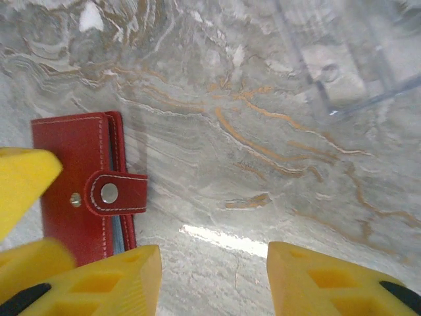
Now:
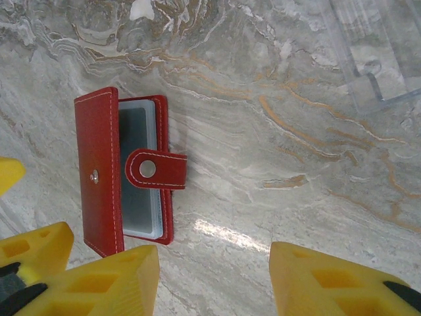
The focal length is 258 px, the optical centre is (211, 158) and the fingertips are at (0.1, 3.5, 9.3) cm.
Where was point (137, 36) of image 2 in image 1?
[88, 48]
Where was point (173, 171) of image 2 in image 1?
[135, 193]
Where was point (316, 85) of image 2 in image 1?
[272, 94]
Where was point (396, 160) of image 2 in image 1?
[363, 174]
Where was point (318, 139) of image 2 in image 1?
[279, 154]
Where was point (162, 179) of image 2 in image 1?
[124, 203]
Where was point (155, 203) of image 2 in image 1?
[115, 228]
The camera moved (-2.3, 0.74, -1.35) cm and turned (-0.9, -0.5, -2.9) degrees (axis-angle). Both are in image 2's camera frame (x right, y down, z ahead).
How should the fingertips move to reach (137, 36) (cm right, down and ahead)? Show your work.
Match in image 1: (88, 48)
Lens distortion: small
Without the rotation = (88, 48) rotated by (0.9, 0.5, 2.9) degrees = (96, 38)
Shift in x = 96 − 137 = -41 px
Pixels from centre = 96 − 211 = -115 px
Depth = (focal length × move right − pixels from centre × move ahead) / shift = (258 × (-2.3) − (-115) × (-1.35)) / (-41) = (-593.4 − 155.25) / (-41) = -748.65 / (-41) = 18.3 cm
Right of the camera = (x − centre x) × depth / focal length = (137 − 211) × 18.3 / 258 = -5.2 cm
Down from the camera = (y − centre y) × depth / focal length = (36 − 158) × 18.3 / 258 = -8.7 cm
From the fingertips = (right, down, depth) − fingertips = (-5.2, -8.7, 18.3) − (0.1, 3.5, 9.3) = (-5.3, -12.2, 9.0) cm
If I closed now, would that point be between the fingertips? no
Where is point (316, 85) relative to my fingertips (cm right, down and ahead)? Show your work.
Match in image 1: (272, 94)
Lens distortion: small
Without the rotation = (272, 94) rotated by (0.9, 0.5, 2.9) degrees = (278, 93)
Shift in x = 278 − 316 = -38 px
Pixels from centre = 278 − 211 = 67 px
Depth = (focal length × move right − pixels from centre × move ahead) / shift = (258 × (-2.3) − 67 × (-1.35)) / (-38) = (-593.4 − (-90.45)) / (-38) = -502.95 / (-38) = 13.2 cm
Right of the camera = (x − centre x) × depth / focal length = (316 − 211) × 13.2 / 258 = 5.4 cm
Down from the camera = (y − centre y) × depth / focal length = (85 − 158) × 13.2 / 258 = -3.7 cm
From the fingertips = (right, down, depth) − fingertips = (5.4, -3.7, 13.2) − (0.1, 3.5, 9.3) = (5.3, -7.2, 3.9) cm
If I closed now, would that point be between the fingertips? no
